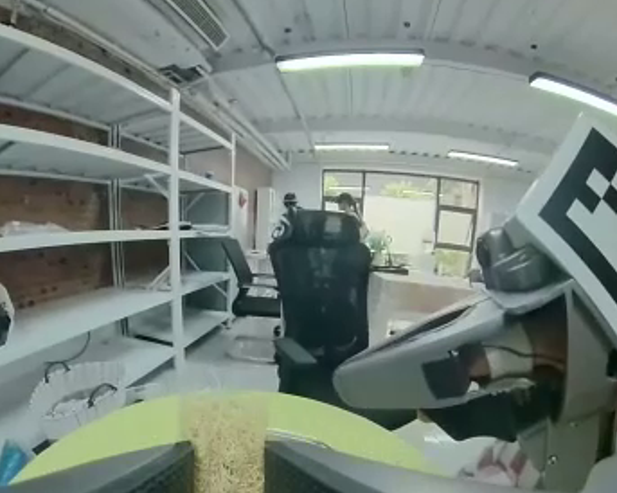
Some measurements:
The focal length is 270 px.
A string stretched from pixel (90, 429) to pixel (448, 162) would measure 7.2 m.
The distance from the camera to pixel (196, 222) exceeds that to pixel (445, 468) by 1.6 m.
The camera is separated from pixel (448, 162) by 6.2 m.
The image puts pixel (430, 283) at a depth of 1.8 m.
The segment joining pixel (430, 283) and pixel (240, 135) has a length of 3.5 m.
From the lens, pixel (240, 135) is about 4.1 m away.
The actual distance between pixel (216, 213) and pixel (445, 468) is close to 2.8 m.
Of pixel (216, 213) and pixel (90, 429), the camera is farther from pixel (216, 213).
